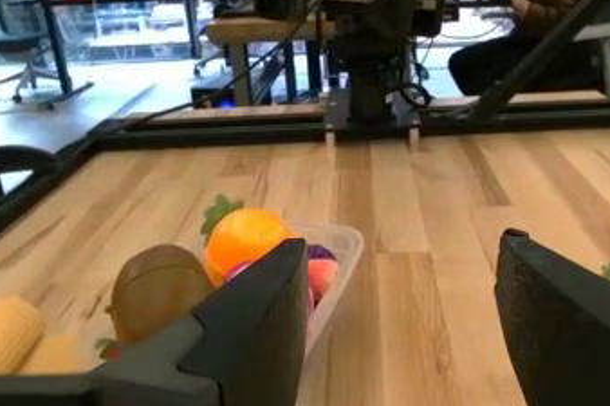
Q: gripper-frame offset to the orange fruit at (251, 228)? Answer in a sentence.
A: Move the gripper 6.5 centimeters to the left, 10.2 centimeters down and 21.7 centimeters forward.
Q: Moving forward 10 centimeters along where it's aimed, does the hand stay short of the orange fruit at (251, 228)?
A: yes
